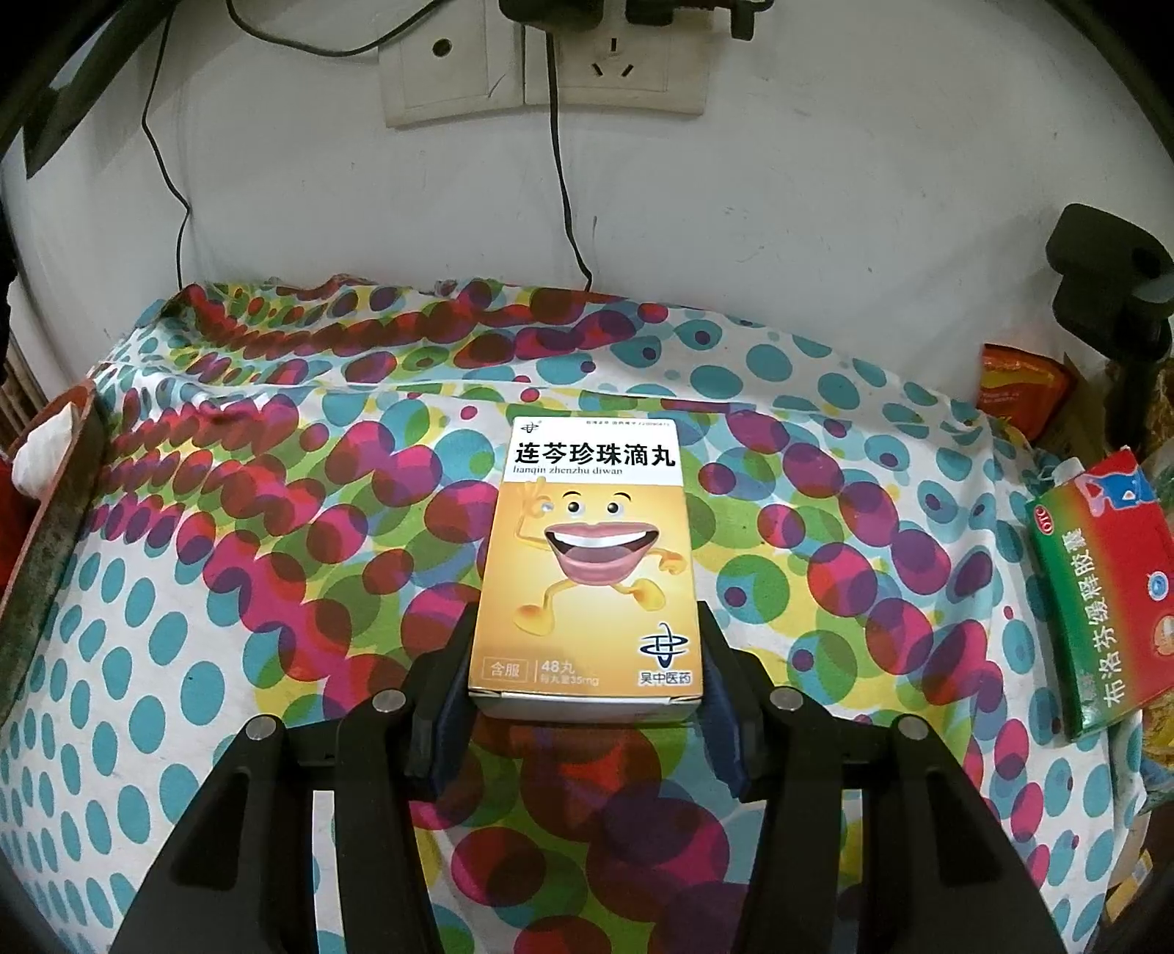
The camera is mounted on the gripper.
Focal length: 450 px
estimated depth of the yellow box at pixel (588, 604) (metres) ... 0.10
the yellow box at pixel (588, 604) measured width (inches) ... 2
